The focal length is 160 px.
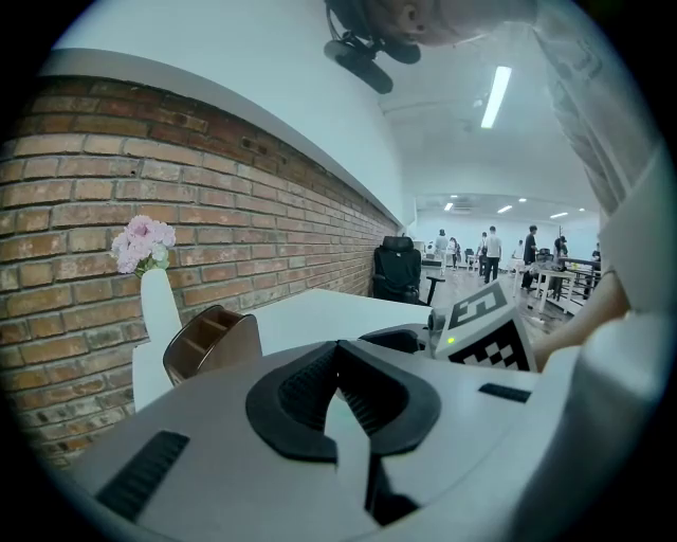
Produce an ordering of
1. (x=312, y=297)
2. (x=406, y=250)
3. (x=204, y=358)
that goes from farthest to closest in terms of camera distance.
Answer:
(x=406, y=250), (x=312, y=297), (x=204, y=358)

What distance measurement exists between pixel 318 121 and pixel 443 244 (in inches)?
177.73

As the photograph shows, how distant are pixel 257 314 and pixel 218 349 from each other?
1.177 feet

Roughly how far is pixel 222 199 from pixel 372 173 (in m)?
1.168

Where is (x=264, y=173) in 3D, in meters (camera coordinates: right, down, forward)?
(-0.282, -0.369, 0.543)

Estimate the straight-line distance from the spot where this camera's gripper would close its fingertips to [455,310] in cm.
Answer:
10.2

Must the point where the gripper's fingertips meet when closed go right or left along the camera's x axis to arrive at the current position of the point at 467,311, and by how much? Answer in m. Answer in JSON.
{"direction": "right", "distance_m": 0.101}

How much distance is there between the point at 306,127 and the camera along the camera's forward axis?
50.7 centimetres

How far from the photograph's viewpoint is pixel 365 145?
3.410 ft

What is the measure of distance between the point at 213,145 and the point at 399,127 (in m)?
2.975

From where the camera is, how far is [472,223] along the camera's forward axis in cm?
360.9

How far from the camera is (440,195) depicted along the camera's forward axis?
277.7cm

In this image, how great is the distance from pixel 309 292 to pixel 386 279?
1010mm

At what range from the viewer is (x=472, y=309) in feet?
0.345

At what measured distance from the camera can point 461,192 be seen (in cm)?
250.1

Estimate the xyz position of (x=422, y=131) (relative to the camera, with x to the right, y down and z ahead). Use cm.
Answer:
(148.6, -234.4, 206.6)

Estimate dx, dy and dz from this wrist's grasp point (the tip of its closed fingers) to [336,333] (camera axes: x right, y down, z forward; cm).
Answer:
(-0.8, 13.6, 31.8)

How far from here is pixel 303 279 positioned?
79.0cm

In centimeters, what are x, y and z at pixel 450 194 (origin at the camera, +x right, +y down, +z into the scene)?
(227.7, -146.2, 264.6)

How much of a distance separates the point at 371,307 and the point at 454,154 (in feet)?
12.105

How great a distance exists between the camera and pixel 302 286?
785 millimetres

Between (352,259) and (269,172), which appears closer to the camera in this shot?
(269,172)

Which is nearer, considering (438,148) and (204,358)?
(204,358)

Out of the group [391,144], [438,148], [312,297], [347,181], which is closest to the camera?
[312,297]

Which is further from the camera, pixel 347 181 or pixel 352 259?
pixel 352 259

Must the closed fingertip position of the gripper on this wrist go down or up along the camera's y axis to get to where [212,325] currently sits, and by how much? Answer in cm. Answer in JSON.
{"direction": "down", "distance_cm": 4.6}

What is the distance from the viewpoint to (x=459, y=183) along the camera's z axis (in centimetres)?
247.4
